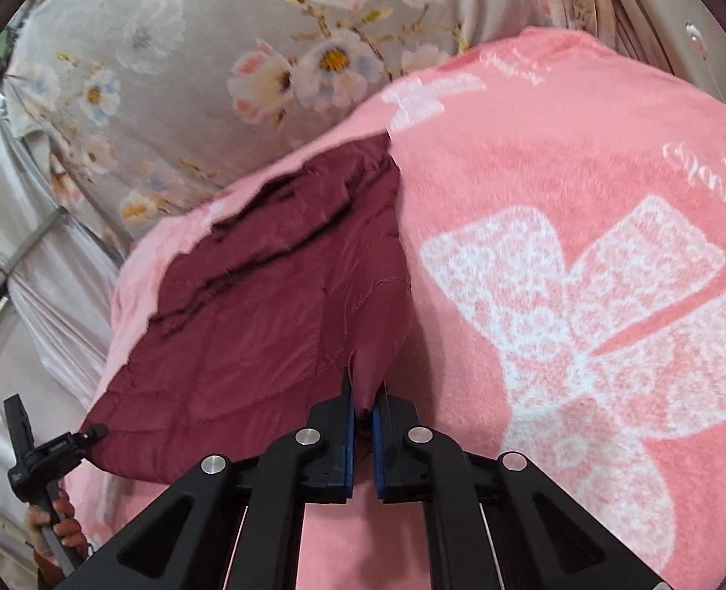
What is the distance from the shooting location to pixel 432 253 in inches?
10.47

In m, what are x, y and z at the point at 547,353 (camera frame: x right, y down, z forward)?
(0.116, 0.036, 0.163)

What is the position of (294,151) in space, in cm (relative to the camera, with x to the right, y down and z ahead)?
(-18.3, -38.8, 74.0)

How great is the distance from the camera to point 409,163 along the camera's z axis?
391mm

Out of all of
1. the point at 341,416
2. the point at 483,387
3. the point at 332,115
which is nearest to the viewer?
the point at 341,416

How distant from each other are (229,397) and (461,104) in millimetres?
556

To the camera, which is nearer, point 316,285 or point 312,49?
point 316,285

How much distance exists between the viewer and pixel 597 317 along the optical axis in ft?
0.503

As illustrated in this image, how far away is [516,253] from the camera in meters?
0.217

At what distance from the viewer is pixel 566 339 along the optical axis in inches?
6.30

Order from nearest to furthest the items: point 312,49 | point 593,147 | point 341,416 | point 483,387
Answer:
point 341,416
point 483,387
point 593,147
point 312,49

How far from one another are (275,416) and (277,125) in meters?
0.709

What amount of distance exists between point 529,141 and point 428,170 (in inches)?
5.44

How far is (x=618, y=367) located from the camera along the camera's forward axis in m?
0.129

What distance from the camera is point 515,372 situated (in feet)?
0.553

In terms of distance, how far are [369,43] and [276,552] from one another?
32.63 inches

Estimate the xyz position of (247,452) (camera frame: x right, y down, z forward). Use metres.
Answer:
(-0.082, 0.111, 0.183)

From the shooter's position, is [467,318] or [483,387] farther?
[467,318]

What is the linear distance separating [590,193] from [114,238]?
1158mm

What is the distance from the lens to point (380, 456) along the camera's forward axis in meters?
0.075

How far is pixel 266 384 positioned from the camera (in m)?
0.222

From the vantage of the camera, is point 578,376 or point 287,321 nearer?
point 578,376

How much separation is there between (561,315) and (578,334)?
19 millimetres
